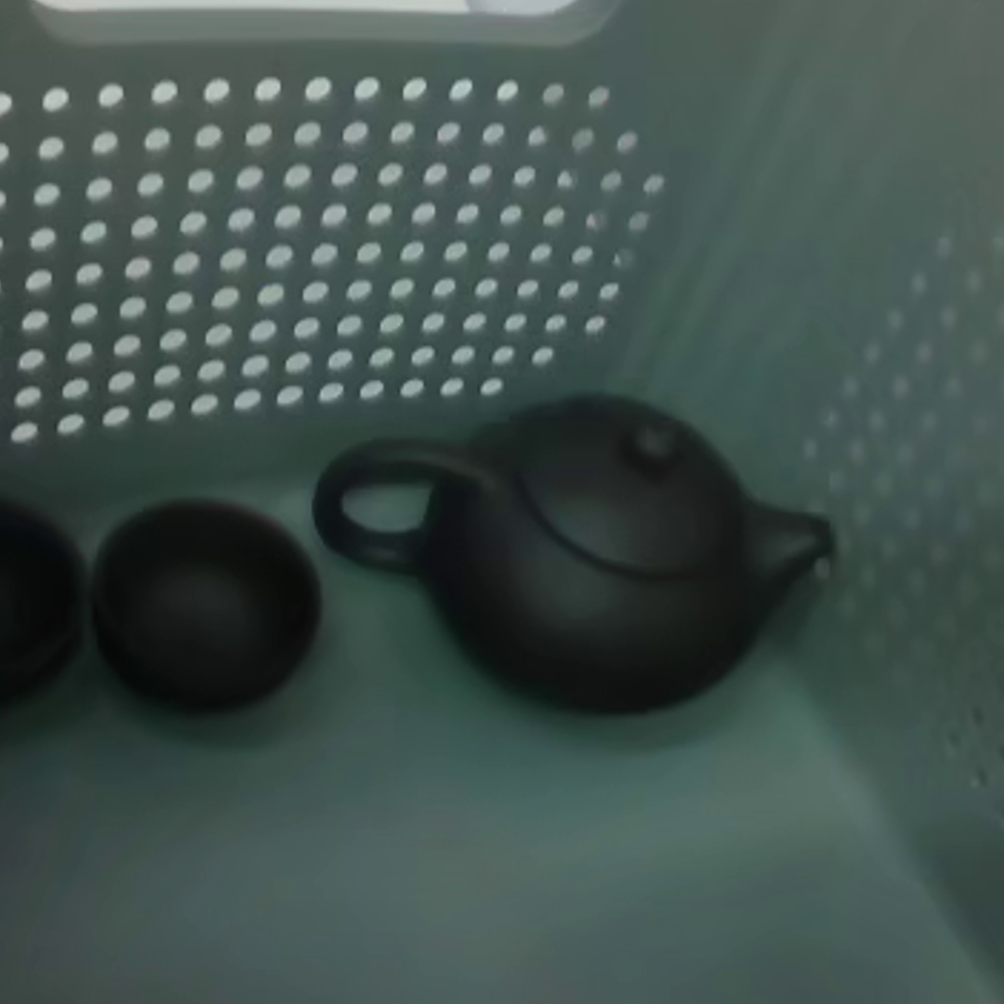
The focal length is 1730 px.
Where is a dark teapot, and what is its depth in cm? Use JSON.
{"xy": [599, 559], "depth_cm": 37.0}
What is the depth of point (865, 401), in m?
0.380
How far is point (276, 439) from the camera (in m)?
0.395
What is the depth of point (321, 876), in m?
0.353
